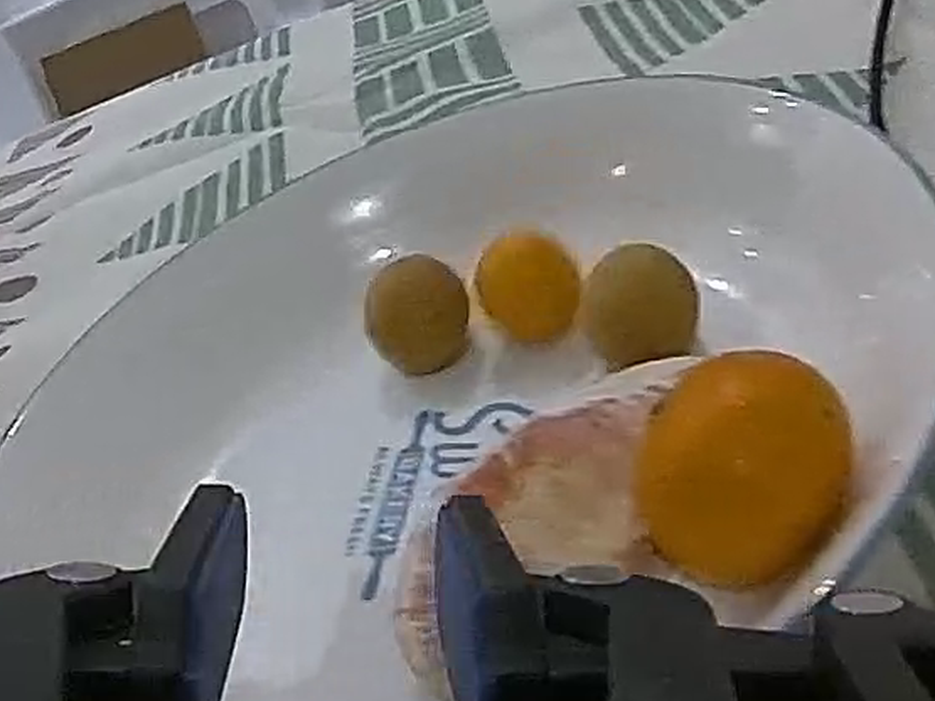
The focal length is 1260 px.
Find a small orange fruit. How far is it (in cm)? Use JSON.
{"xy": [529, 282], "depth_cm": 27.3}
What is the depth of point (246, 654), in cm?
23.7
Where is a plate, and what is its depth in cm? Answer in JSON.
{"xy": [96, 422], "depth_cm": 29.0}
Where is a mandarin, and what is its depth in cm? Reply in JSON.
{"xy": [745, 467], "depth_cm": 18.3}
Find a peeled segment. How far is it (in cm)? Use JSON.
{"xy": [551, 481], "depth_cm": 21.8}
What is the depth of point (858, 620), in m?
0.085
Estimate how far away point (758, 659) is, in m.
0.088
